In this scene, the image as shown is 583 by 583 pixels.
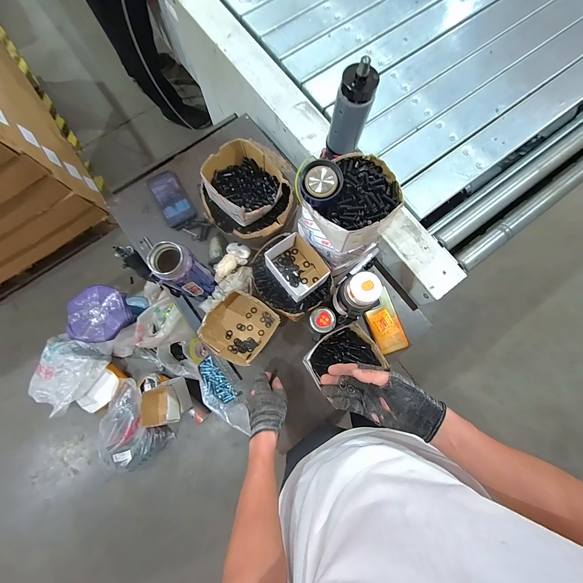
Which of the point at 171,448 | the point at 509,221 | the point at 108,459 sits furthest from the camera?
the point at 171,448

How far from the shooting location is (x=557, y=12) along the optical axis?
35.46 inches

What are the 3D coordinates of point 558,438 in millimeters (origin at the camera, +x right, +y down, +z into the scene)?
(1297, 714, 1292)

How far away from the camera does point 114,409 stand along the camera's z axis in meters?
1.037

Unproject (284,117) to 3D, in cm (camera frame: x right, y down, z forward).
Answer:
(-1.8, -46.4, 71.2)

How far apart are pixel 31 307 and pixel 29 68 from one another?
57.23 inches

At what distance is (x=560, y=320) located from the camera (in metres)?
1.307

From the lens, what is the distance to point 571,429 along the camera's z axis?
4.215ft

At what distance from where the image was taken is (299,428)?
2.062ft

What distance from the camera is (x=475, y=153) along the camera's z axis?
2.309ft

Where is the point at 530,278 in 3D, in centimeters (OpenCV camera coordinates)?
(134.5, -7.0, 149.9)

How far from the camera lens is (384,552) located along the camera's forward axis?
265 millimetres

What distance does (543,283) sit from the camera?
1.497 metres

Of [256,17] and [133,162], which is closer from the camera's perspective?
[256,17]

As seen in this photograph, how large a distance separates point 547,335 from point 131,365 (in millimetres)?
2000

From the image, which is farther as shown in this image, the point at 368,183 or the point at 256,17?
the point at 256,17

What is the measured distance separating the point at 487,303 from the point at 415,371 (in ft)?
1.714

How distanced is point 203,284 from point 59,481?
1.227 m

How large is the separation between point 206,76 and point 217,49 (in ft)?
0.870

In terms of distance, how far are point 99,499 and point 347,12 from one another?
6.663 feet

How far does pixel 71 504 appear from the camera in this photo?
44.25 inches

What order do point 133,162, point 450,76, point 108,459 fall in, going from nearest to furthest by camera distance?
point 450,76, point 108,459, point 133,162
